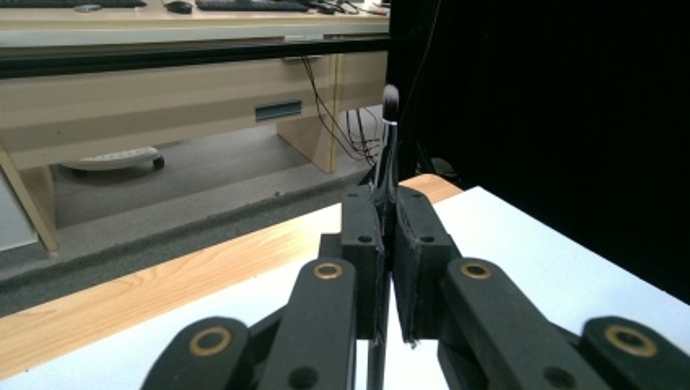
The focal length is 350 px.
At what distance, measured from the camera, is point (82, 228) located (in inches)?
53.85

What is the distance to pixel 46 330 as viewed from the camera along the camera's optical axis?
34.1 cm

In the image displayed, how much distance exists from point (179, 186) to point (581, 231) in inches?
64.61

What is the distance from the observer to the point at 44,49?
3.023 ft

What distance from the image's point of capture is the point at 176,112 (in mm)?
1277

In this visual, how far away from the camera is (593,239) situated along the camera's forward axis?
1.126 metres

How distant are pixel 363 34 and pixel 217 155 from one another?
101.2 centimetres

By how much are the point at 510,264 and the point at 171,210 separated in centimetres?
141.9

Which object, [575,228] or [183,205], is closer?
[575,228]

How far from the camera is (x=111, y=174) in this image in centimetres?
169.8

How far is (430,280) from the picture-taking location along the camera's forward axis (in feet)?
0.263

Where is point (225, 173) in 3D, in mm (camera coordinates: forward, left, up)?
(1773, 605, 111)

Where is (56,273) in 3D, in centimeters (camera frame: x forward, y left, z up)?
(117.9, 97.5, -26.5)

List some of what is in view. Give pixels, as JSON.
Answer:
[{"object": "thin black-handled cosmetic brush", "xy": [389, 122]}]

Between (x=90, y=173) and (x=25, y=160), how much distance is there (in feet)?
2.183

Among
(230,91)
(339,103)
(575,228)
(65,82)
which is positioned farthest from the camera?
(339,103)

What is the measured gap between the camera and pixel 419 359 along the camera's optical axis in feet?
1.059

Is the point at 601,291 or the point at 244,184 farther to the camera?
the point at 244,184
